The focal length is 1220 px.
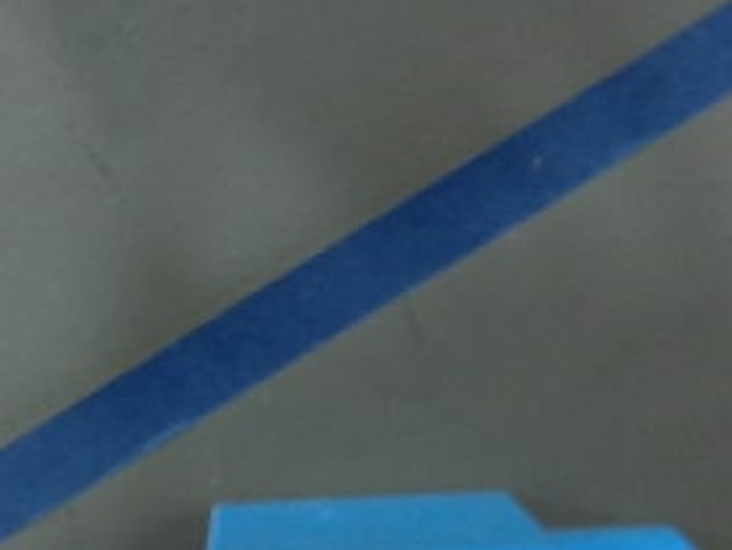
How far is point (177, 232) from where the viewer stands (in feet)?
0.49

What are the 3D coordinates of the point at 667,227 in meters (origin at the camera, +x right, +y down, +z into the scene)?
(0.038, -0.006, 0.155)

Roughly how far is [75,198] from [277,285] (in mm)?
27

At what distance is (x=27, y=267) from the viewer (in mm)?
149

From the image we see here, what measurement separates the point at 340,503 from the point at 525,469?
0.079 ft

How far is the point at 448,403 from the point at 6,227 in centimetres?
5.9

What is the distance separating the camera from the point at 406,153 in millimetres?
152

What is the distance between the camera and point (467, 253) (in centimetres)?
15.3

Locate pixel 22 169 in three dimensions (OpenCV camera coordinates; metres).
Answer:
(-0.042, -0.013, 0.149)

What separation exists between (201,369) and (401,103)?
1.62 inches

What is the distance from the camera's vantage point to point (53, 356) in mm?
150

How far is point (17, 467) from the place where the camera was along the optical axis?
0.491ft

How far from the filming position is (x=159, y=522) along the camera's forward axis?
0.15 m

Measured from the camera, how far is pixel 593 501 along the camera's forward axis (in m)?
0.15

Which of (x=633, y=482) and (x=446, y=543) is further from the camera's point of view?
(x=633, y=482)

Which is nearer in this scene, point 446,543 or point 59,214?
point 446,543

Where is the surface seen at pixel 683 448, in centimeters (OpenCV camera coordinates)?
(4.0, 2.2, 15.6)

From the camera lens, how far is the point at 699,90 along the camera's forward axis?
0.15 metres

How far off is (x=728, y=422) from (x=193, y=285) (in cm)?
7.0

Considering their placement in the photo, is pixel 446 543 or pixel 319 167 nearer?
pixel 446 543

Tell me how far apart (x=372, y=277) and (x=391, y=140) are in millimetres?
17
